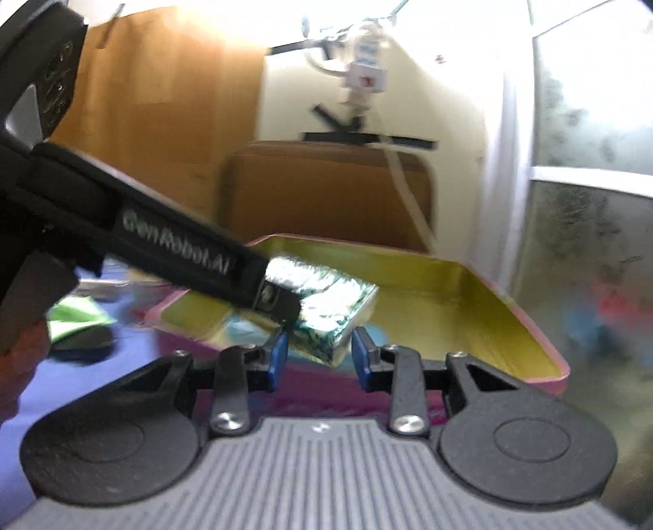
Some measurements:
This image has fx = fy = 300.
The scene depth at the spot at (x=296, y=478) is 1.6 inches.
The spot at (x=529, y=352) and the spot at (x=317, y=134) sit about 17.3 inches from each other.
Measured from the camera, the spot at (x=484, y=180) is 18.8 inches away.
The spot at (x=383, y=235) appears at a camera distance of 19.4 inches.
From the camera, the spot at (x=296, y=118) is more distant than the spot at (x=529, y=352) by 10.7 inches.
Of the spot at (x=529, y=296) and the spot at (x=317, y=134), the camera is closer to the spot at (x=529, y=296).
Going straight from the spot at (x=484, y=180) to the spot at (x=529, y=296) covers 8.6 inches.
